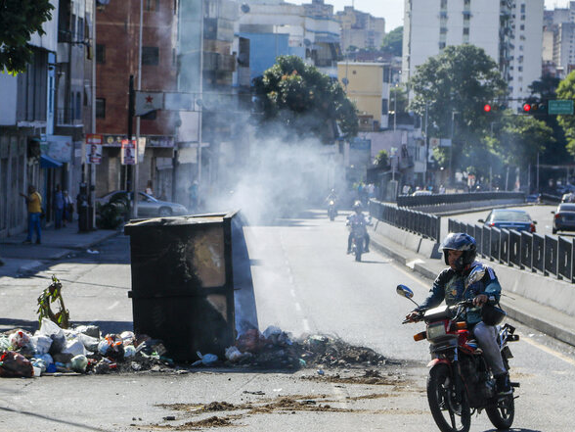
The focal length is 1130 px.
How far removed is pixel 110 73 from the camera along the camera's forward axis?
6599 centimetres

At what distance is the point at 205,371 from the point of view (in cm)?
1245

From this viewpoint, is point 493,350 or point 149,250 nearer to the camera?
point 493,350

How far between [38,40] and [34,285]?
21021 mm

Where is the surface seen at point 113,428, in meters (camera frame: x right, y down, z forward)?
(-1.38, 1.68, 8.94)

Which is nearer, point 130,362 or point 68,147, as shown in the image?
point 130,362

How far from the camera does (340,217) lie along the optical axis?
66.7m

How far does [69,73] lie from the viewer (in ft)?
176

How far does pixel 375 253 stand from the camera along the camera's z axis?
38.7 m

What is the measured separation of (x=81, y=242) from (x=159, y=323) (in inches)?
975

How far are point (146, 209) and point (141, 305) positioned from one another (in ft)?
131

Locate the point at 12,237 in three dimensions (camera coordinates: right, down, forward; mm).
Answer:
(-9469, 740, 38694)

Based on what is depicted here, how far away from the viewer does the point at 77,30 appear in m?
55.2

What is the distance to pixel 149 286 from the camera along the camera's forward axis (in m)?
13.1

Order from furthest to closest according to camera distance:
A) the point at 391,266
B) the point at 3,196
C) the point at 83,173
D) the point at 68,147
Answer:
the point at 83,173 → the point at 68,147 → the point at 3,196 → the point at 391,266

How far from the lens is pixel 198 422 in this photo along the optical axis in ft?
30.4

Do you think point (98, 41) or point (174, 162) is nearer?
point (98, 41)

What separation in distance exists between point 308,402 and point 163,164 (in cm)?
6353

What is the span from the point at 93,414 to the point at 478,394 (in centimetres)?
326

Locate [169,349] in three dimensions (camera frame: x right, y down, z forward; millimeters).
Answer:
(-1366, 1542, 13077)

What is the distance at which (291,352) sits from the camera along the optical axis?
13254 mm

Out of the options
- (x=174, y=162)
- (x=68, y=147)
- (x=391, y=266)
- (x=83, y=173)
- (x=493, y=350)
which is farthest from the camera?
(x=174, y=162)

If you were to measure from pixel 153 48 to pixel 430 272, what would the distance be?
48.3 m
